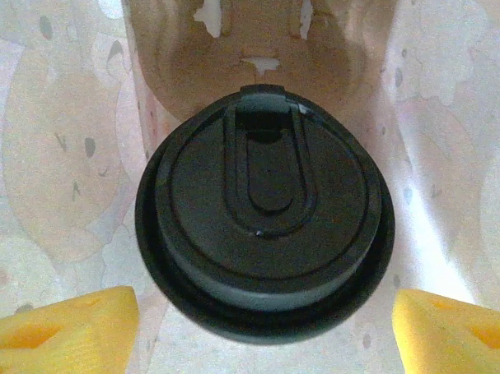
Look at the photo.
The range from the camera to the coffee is 9.2 cm.
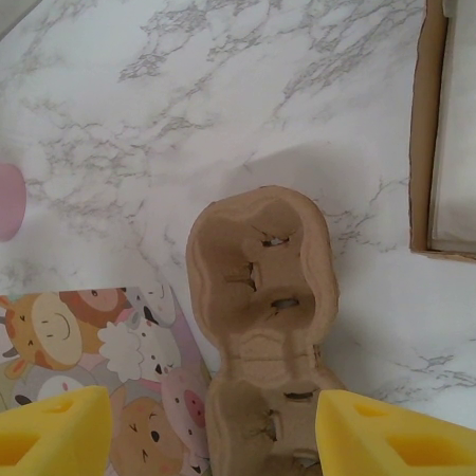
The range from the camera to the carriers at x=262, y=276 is 30.9 cm.
